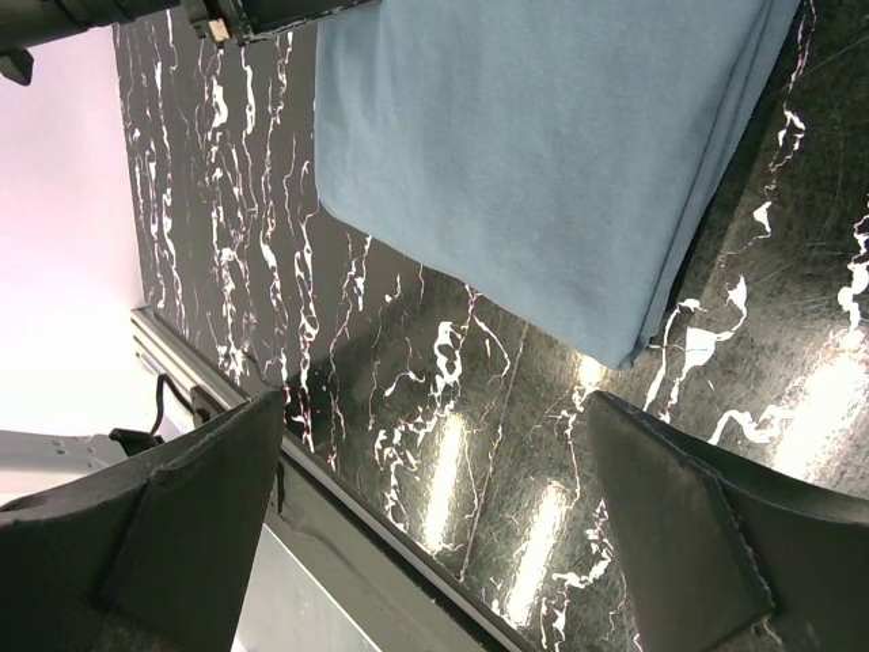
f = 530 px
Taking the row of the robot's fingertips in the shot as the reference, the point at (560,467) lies below it.
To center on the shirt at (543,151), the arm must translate right.
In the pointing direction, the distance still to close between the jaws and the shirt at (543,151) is 13.2 centimetres.
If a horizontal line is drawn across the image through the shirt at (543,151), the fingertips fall below it.
